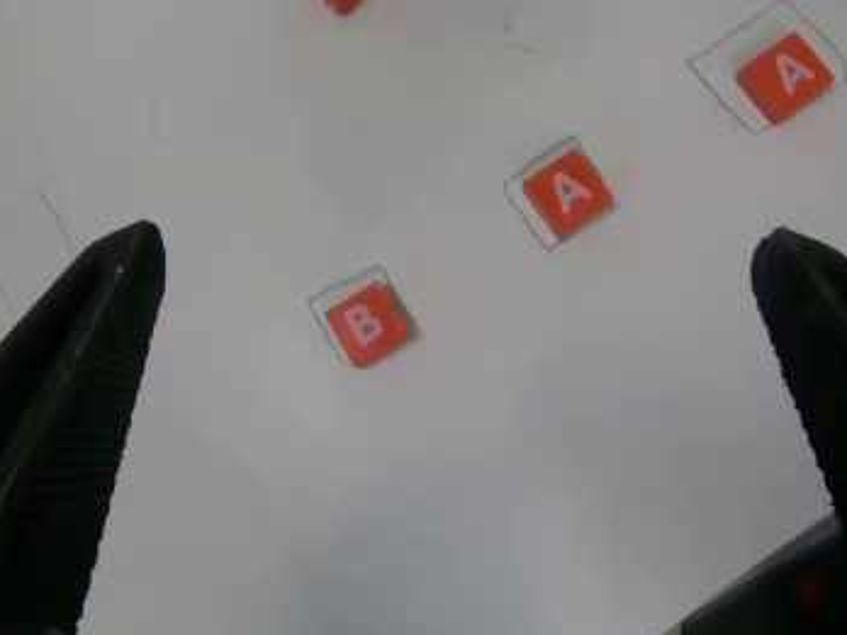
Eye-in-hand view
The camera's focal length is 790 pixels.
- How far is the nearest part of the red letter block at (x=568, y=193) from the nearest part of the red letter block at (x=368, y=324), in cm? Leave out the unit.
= 7.8
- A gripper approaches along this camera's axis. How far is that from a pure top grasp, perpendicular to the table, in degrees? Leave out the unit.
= 7
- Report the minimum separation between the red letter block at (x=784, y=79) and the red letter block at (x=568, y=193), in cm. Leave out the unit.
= 8.3
